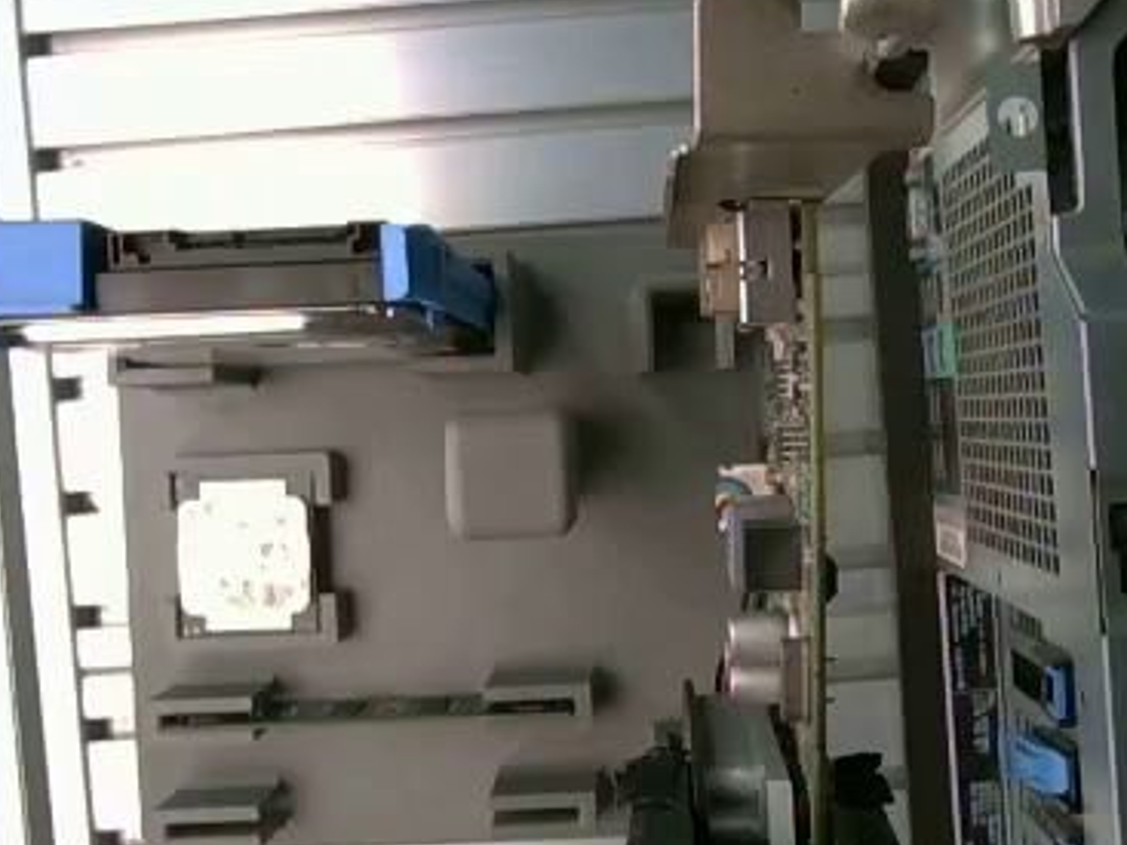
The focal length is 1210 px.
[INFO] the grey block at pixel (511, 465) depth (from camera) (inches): 10.9
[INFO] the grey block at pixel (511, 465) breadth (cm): 2.9
